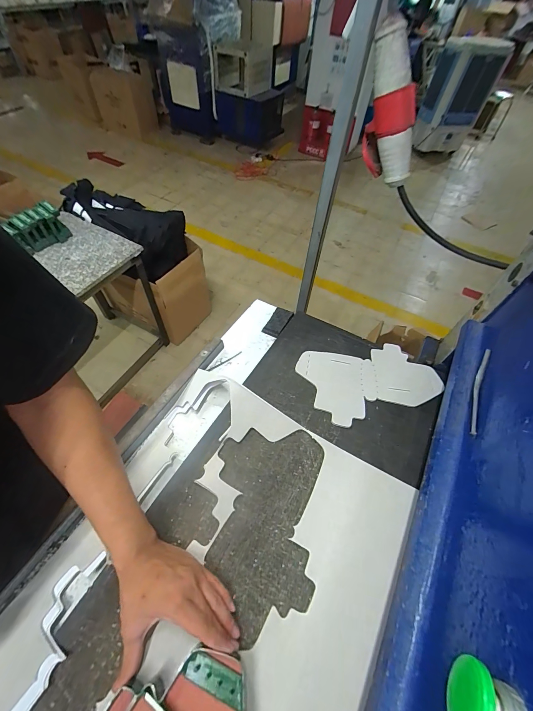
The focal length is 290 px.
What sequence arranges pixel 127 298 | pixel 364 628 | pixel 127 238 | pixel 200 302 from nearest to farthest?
pixel 364 628, pixel 127 238, pixel 127 298, pixel 200 302

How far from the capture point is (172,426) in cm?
55.3

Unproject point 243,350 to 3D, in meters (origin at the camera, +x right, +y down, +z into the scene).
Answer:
(-0.053, -0.012, 0.668)

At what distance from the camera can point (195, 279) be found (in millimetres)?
1814

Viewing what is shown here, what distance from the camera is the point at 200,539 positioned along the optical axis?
0.424 metres

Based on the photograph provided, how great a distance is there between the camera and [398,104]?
0.503 metres

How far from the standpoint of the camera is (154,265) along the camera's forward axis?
148.7 centimetres

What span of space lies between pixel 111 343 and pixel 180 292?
2.137 ft

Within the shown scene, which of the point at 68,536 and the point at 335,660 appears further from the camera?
the point at 68,536

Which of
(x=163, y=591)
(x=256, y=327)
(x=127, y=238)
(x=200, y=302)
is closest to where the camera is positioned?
(x=163, y=591)

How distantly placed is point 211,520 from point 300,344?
37.5 cm

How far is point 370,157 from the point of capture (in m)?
0.576

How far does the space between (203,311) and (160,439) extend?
1.682m

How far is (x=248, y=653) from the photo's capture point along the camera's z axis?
0.359m

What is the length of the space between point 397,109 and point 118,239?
1.267 metres

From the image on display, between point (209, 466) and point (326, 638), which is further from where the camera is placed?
point (209, 466)

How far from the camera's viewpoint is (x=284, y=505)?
45.5 cm

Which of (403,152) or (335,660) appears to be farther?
(403,152)

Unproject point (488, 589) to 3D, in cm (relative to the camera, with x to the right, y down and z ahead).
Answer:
(17.3, 18.2, 22.7)

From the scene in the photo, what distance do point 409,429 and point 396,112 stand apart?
0.574m

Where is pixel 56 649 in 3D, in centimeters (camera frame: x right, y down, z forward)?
(-25.4, 35.5, 35.4)

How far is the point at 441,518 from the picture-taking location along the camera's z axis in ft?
1.078

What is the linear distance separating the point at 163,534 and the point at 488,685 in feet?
1.272
